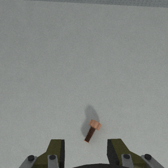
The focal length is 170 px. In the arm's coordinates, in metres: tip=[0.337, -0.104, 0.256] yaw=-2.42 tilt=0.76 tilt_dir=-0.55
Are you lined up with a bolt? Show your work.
Bolt: pixel (92, 130)
Going straight down, the gripper lands at: (106, 158)
Offset right in the picture ≈ -0.018 m
Offset up in the picture ≈ 0.049 m
Picture right, in the arm's axes = (cos(yaw), sin(yaw)) = (cos(-2.42), sin(-2.42)) = (-0.751, -0.661)
Picture up, in the arm's axes = (-sin(yaw), cos(yaw)) = (0.661, -0.751)
Move = offset right × picture right + offset up × picture up = -0.018 × (-0.751, -0.661) + 0.049 × (0.661, -0.751) = (0.046, -0.025) m
New position = tip + move = (0.337, -0.104) + (0.046, -0.025) = (0.383, -0.129) m
Distance to move = √(0.046² + (-0.025)²) = 0.052 m
Lined up (within 0.02 m)? 0.052 ≥ 0.02, so no
